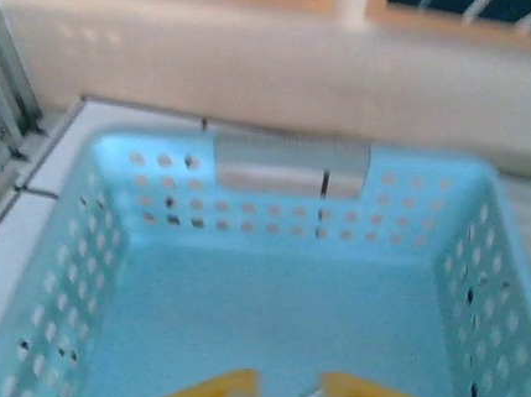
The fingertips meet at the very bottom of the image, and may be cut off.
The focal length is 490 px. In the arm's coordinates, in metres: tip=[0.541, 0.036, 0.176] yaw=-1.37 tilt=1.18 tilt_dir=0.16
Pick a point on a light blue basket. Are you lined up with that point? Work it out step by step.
Light blue basket: pixel (258, 302)
Going straight down, the gripper lands: below the picture
Gap right in the picture: about -0.001 m
Gap up in the picture: about 0.111 m
Picture right, in the arm's axes = (cos(yaw), sin(yaw)) = (cos(-1.37), sin(-1.37)) = (0.199, -0.980)
Picture up, in the arm's axes = (-sin(yaw), cos(yaw)) = (0.980, 0.199)
Move = gap right * picture right + gap up * picture up = -0.001 * (0.199, -0.980) + 0.111 * (0.980, 0.199) = (0.109, 0.023) m
Goal = tip + move = (0.541, 0.036) + (0.109, 0.023) = (0.650, 0.059) m
Distance to move = sqrt(0.109^2 + 0.023^2) = 0.111 m
Lined up (within 0.02 m)? 0.111 >= 0.02, so no
